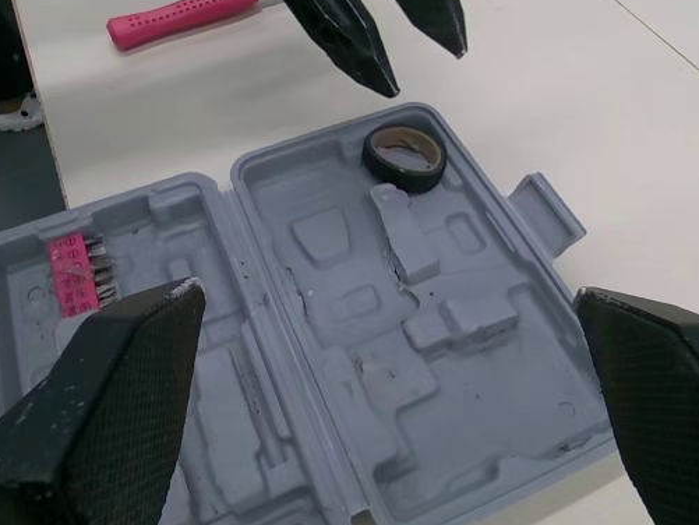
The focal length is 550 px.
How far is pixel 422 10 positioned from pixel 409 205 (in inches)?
3.58

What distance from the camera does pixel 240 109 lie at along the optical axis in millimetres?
329

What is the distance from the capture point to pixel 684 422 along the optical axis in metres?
0.07

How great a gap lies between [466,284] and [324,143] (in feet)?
0.35

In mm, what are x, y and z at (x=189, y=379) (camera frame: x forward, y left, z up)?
(93, 27, -20)

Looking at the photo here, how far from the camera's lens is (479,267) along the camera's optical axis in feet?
0.84

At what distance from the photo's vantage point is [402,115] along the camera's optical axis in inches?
11.73

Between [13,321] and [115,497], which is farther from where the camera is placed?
[13,321]

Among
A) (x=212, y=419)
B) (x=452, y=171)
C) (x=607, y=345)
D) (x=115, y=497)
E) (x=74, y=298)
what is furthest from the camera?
(x=452, y=171)

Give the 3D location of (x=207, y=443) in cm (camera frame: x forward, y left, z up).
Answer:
(21.2, 5.6, -7.1)

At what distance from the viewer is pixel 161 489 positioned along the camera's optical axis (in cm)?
7.9

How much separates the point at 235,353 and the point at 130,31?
24.7 cm

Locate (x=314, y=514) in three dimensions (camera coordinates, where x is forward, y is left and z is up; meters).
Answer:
(0.204, 0.013, -0.095)

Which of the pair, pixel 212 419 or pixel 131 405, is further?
pixel 212 419

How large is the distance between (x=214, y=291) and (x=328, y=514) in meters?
0.11

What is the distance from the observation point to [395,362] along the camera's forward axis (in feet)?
0.78

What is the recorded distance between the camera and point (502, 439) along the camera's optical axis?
0.22 meters

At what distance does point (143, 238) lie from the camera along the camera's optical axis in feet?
0.90

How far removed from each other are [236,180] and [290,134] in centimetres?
5.7

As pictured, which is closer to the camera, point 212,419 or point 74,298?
point 212,419

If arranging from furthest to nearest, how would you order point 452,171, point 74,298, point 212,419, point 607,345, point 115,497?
point 452,171 → point 74,298 → point 212,419 → point 607,345 → point 115,497

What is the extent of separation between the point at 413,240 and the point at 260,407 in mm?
103

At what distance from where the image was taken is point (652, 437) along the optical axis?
7.8 cm
